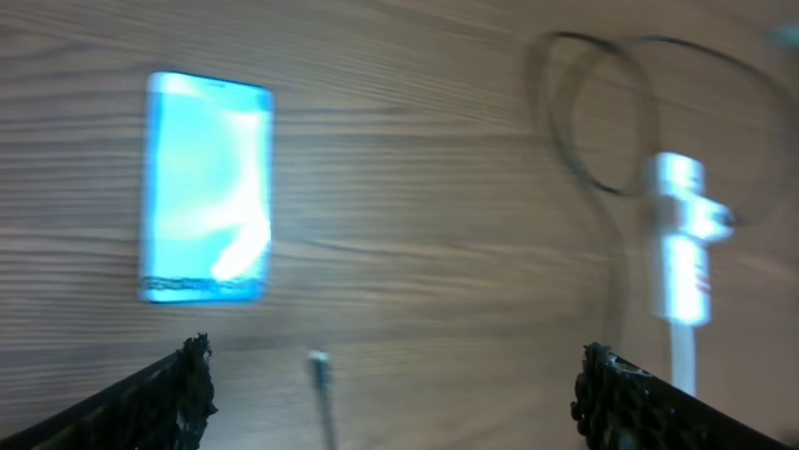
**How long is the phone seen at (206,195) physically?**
Around 0.156 meters

